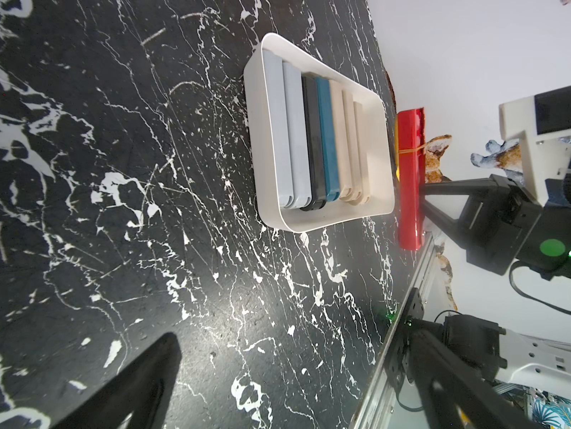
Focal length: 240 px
Q: How far is the point at (372, 107) from me, looking through this camera?
A: Approx. 0.386 m.
Q: quick q: the point at (490, 208) under 0.4 m from the cam?
A: Yep.
Q: Of the two, the point at (486, 111) and the point at (109, 353), which is closest to the camera?
A: The point at (109, 353).
Q: What's the range from the camera to the point at (515, 294)?
A: Approx. 0.596 m.
